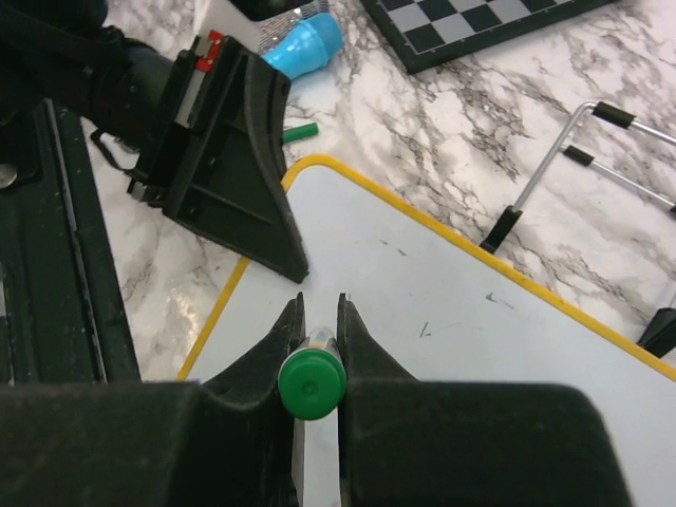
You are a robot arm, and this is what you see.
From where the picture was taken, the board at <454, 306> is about 22.3 cm away.
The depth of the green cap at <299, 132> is 41.7 cm.
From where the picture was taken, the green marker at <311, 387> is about 7.7 cm away.
